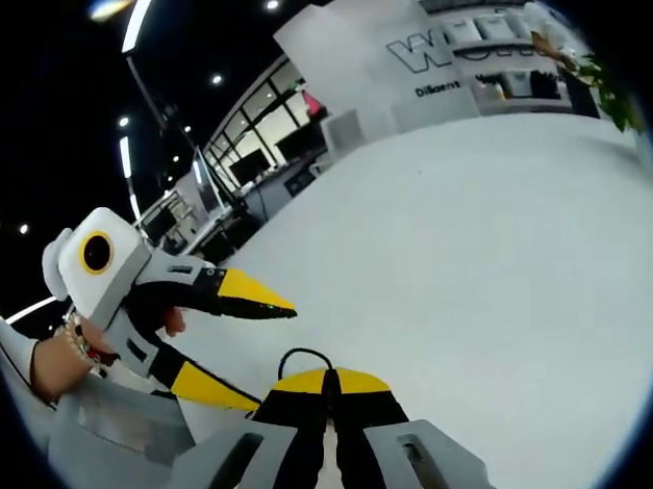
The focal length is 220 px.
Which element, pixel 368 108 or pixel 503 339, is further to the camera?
pixel 368 108

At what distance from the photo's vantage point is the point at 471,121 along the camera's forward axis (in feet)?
2.083

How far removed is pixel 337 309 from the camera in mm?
230

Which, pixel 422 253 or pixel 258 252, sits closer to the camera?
pixel 422 253

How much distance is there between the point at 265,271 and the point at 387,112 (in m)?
2.281

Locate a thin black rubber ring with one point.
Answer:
(299, 354)

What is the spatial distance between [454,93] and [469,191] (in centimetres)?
92.1

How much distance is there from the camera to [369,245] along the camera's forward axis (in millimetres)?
301

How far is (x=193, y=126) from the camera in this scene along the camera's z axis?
339.4 centimetres

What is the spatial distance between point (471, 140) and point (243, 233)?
2.650 metres

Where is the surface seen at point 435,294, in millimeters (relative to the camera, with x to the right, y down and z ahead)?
(100, 45, 179)

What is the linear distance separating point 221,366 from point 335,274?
20.4 centimetres

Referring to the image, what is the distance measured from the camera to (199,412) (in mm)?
183

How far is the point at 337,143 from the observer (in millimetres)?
1555

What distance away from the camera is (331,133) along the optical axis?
148.9 centimetres

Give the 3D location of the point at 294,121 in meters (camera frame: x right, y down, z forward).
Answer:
(-0.539, -2.063, 3.233)

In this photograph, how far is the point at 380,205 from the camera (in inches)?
15.22

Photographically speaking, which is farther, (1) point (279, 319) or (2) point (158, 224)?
(2) point (158, 224)
